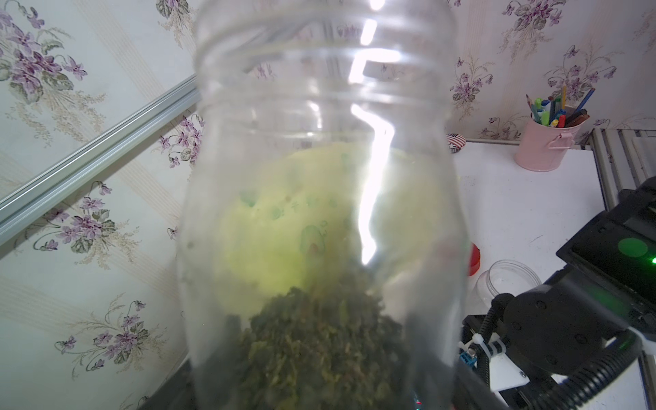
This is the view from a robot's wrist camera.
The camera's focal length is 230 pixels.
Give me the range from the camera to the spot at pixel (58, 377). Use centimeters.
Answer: It's roughly 34.2 centimeters from the lens.
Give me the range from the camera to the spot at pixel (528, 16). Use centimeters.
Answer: It's roughly 52.7 centimeters from the lens.
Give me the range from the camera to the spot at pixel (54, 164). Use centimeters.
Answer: It's roughly 31.8 centimeters from the lens.
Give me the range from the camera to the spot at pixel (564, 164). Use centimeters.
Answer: It's roughly 56.4 centimeters from the lens.
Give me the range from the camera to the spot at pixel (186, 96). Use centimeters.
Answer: It's roughly 43.3 centimeters from the lens.
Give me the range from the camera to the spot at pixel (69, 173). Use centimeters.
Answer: It's roughly 31.8 centimeters from the lens.
